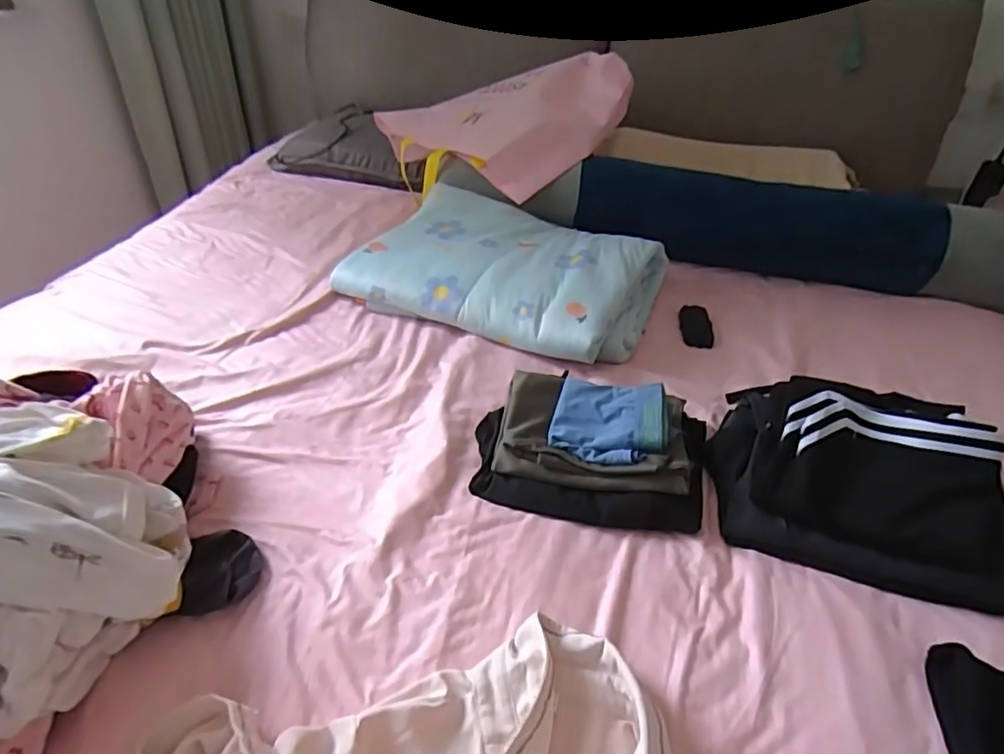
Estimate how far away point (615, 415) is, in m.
0.748
